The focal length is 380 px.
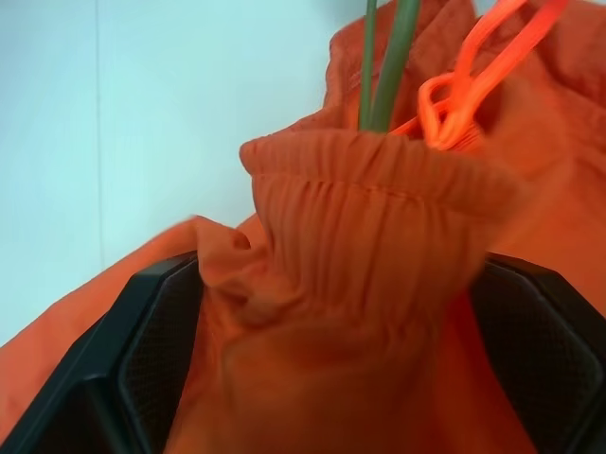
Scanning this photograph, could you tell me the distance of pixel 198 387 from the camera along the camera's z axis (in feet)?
0.275

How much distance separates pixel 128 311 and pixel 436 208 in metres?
0.058

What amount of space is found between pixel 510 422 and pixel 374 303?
0.039 meters

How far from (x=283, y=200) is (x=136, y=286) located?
3.3 centimetres

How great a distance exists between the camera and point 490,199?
0.069m

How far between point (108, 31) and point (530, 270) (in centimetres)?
43.3

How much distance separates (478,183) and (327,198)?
0.089 ft

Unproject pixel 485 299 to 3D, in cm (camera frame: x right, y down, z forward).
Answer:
(3.5, 1.4, 7.4)

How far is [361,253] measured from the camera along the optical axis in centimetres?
6.8

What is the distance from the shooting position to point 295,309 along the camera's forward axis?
78mm

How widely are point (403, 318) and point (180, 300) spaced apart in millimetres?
45

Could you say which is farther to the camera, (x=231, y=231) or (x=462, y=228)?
(x=231, y=231)

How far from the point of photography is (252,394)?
0.077 metres

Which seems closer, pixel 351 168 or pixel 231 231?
pixel 351 168

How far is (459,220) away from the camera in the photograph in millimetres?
69

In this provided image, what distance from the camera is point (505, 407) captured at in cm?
7.6

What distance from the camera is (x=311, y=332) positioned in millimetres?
75

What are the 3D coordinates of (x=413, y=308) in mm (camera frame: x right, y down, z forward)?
(21, 16, 72)

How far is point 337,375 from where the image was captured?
0.238ft

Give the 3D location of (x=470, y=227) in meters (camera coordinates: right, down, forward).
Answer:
(0.031, 0.000, 0.070)
